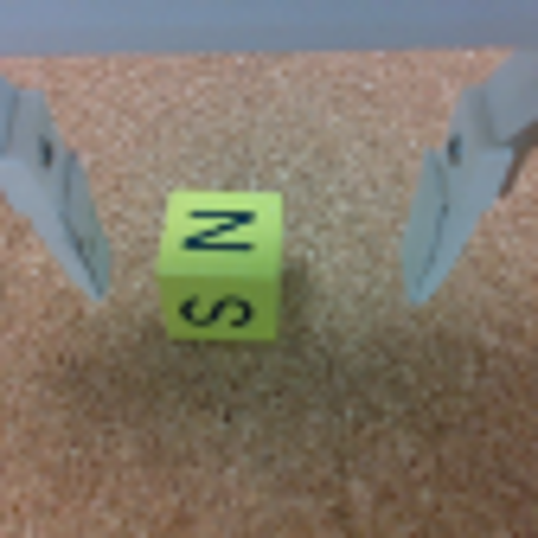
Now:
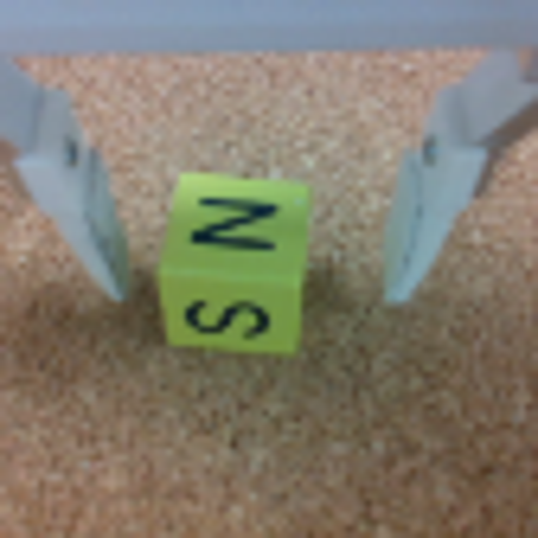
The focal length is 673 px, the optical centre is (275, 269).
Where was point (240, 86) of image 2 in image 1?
[220, 108]
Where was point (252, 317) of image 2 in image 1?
[239, 309]
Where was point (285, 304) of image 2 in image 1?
[264, 296]
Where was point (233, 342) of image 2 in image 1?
[223, 331]
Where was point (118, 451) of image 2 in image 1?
[128, 428]
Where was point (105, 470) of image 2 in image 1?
[119, 444]
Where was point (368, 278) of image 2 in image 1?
[338, 273]
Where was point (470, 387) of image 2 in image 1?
[427, 361]
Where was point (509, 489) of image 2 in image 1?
[459, 444]
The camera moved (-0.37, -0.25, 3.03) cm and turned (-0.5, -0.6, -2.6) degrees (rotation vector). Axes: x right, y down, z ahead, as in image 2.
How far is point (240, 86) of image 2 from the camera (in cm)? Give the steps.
Same point in image 1: (220, 108)
Lens distortion: small
With the camera's turn undone = (220, 108) rotated by (0.5, 0.6, 2.6) degrees = (234, 100)
Disparity in y = 100 - 86 = 14 px
Pixels from centre = 100 - 269 = -169 px
Depth = (focal length * move down - pixels from centre * move ahead) / disparity = (673 * (-0.25) - (-169) * 3.03) / 14 = (-168.25 - (-512.07)) / 14 = 343.82 / 14 = 24.6 cm
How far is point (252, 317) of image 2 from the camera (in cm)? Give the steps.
Same point in image 1: (239, 309)
Lens distortion: small
With the camera's turn undone = (239, 309) rotated by (0.5, 0.6, 2.6) degrees = (244, 302)
Disparity in y = 302 - 317 = -15 px
Pixels from centre = 302 - 269 = 33 px
Depth = (focal length * move down - pixels from centre * move ahead) / disparity = (673 * (-0.25) - 33 * 3.03) / (-15) = (-168.25 - 99.99) / (-15) = -268.24 / (-15) = 17.9 cm
